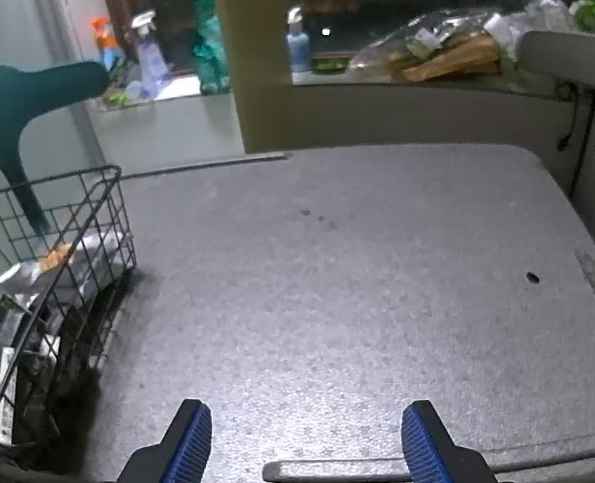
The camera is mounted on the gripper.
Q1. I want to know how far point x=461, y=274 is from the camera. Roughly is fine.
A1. That's 41 cm.

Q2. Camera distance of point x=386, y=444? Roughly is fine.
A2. It's roughly 29 cm from the lens.

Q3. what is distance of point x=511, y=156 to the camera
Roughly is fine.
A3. 56 cm.

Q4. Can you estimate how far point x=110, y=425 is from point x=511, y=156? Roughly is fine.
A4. Best guess: 59 cm.

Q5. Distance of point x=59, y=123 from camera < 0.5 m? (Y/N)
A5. N

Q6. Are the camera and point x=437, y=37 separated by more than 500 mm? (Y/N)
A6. Y

